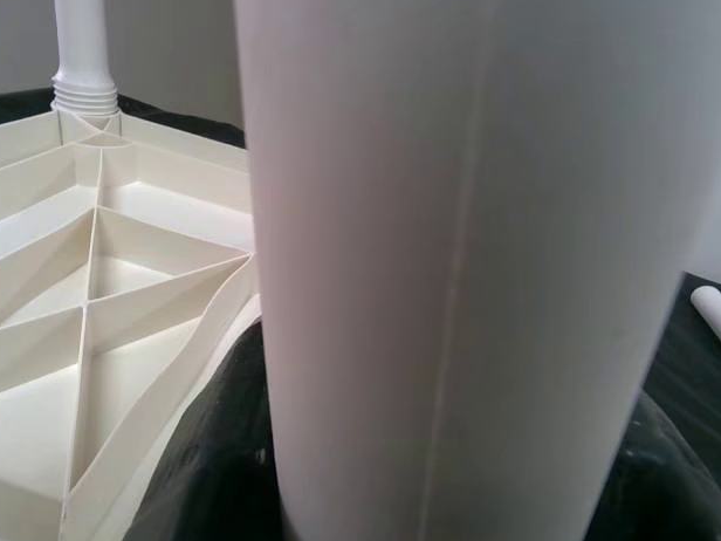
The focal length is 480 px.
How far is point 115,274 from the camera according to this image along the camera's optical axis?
0.29 meters

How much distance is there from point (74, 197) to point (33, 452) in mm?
233

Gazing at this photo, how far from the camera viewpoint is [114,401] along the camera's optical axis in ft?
0.70

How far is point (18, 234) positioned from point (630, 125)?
1.187ft

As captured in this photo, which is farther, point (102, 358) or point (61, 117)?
point (61, 117)

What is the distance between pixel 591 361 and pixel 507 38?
38 millimetres

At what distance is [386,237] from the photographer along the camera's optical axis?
0.05 meters

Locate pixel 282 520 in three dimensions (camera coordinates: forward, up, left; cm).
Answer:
(6.3, -3.3, 1.0)

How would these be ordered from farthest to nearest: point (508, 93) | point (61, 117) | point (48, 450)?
point (61, 117) → point (48, 450) → point (508, 93)

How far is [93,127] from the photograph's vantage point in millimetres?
393

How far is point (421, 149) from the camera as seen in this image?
0.154 feet

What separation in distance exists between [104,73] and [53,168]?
4.28 inches

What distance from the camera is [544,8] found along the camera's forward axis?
41 mm

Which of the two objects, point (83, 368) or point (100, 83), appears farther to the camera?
point (100, 83)

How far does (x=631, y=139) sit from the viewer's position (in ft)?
0.15

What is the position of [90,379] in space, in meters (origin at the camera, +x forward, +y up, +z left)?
(0.222, -0.052, 0.128)

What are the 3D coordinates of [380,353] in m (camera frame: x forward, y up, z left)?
(0.057, -0.010, -0.002)

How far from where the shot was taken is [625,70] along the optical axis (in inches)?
1.70

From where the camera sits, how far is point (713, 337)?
459mm

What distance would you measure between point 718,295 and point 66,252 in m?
0.57

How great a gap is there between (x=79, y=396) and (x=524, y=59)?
221 millimetres

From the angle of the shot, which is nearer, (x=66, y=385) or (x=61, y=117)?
(x=66, y=385)

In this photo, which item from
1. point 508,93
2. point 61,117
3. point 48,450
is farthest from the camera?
point 61,117
